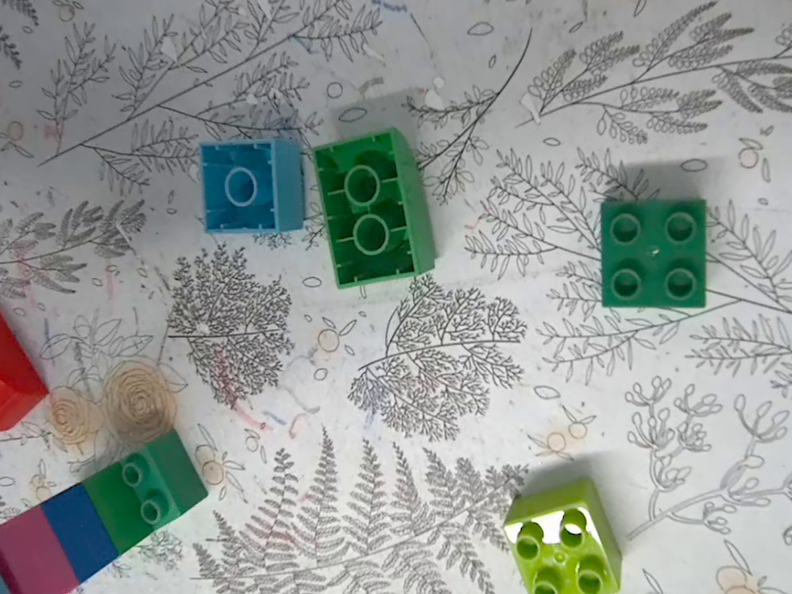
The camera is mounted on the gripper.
Sliding the camera sideways to get the dark green square brick at 651,253 out of the shot quickest, which way should it move, right or left?

Left

Suppose the picture is mirrored top-to-bottom. Is the lime brick at 563,548 then to the right or left of the loose light blue brick at 250,187?

Right

Would shifting the loose light blue brick at 250,187 to the left, in the camera's view, reduce its clearance from the dark green square brick at 651,253?

No

